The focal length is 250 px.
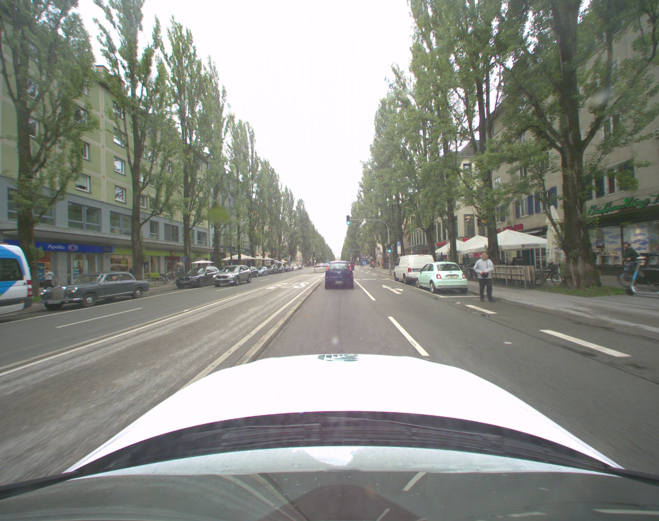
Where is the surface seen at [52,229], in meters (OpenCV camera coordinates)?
(-19.58, -2.15, 18.05)

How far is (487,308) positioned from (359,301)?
4.24 m

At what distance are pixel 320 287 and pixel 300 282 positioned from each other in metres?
3.69

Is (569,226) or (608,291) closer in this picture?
(608,291)

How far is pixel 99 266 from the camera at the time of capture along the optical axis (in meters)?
23.7

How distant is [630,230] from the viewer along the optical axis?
1350 cm

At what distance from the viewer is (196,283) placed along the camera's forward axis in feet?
63.4

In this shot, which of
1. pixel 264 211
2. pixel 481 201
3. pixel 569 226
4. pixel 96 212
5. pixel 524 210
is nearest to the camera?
pixel 569 226

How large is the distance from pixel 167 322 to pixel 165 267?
100ft

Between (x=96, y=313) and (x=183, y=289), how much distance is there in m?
10.4

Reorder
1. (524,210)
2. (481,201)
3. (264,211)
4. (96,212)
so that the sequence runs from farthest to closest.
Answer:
(264,211), (96,212), (524,210), (481,201)

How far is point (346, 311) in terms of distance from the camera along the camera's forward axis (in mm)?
7744

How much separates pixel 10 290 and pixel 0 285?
0.29 metres

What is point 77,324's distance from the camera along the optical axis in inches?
290

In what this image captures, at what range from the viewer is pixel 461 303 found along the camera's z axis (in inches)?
340

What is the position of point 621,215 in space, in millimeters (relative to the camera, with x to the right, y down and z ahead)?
(16876, -2535, 13951)

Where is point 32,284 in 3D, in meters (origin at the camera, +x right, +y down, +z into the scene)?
(-10.52, 0.83, 9.06)

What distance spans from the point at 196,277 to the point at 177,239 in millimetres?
18863

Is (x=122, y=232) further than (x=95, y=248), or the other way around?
(x=122, y=232)

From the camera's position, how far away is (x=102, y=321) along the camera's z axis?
25.1ft

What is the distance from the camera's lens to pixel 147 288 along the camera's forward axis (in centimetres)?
1446

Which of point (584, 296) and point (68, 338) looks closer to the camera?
point (68, 338)

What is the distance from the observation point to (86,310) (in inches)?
409
